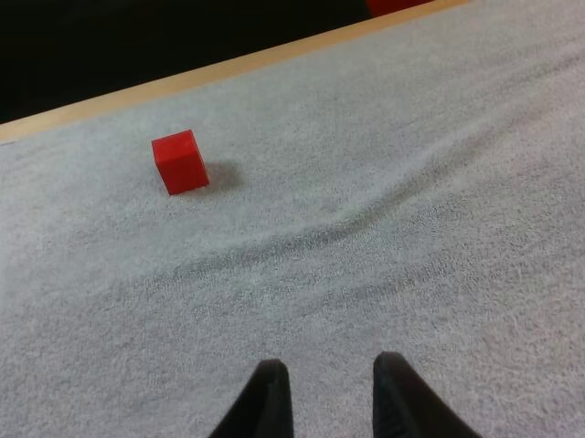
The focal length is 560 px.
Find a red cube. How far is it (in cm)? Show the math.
Location: (177, 157)
Edges: (170, 135), (187, 190)
Size in the image = √((187 − 170)² + (190 − 135)²) = 58 px
True size ≈ 5.2 cm
Depth = focal length × true size / size in the image = 560 × 5.2 / 58 = 50.2 cm
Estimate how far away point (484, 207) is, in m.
0.45
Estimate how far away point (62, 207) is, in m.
0.52
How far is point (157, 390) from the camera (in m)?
0.36
